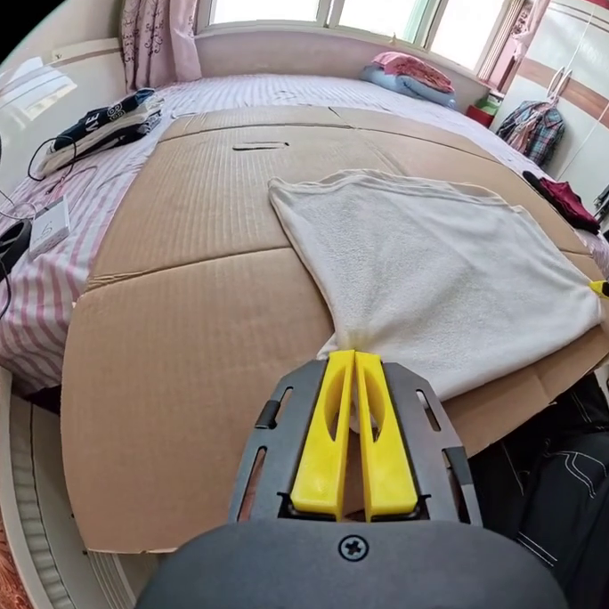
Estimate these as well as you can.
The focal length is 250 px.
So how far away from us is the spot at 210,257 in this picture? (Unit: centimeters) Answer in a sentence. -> The spot at 210,257 appears at a camera distance of 35.0 cm.
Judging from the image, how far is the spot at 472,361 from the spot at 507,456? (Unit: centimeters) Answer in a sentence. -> From the spot at 472,361 to the spot at 507,456 it is 19.7 cm.
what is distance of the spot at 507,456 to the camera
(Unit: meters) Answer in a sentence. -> Along the camera's viewing axis, the spot at 507,456 is 0.254 m out.
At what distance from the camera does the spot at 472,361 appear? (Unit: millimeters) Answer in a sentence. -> The estimated depth of the spot at 472,361 from the camera is 255 mm.
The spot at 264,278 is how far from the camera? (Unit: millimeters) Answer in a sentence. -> The spot at 264,278 sits 329 mm from the camera.
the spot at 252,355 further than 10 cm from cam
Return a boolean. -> True
